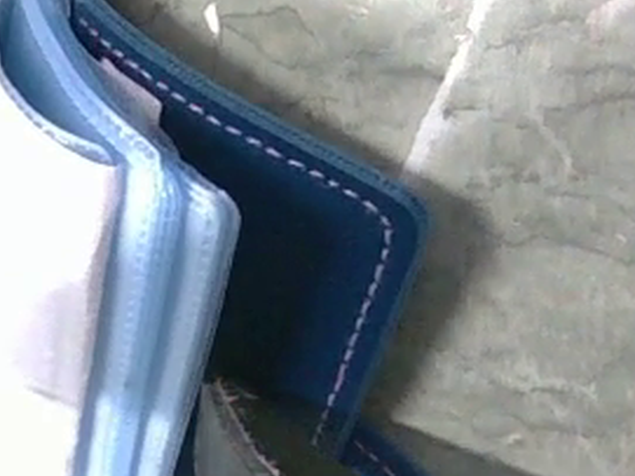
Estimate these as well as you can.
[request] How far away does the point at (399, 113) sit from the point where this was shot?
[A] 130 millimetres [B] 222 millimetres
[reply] A
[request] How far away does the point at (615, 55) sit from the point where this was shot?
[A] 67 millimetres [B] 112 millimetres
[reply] B
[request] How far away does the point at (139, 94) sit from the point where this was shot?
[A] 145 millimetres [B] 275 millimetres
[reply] A
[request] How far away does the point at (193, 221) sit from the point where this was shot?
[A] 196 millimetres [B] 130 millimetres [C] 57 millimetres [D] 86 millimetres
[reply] B
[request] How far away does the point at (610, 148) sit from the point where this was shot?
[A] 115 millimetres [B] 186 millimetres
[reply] A
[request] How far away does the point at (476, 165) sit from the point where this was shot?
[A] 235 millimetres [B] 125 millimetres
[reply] B
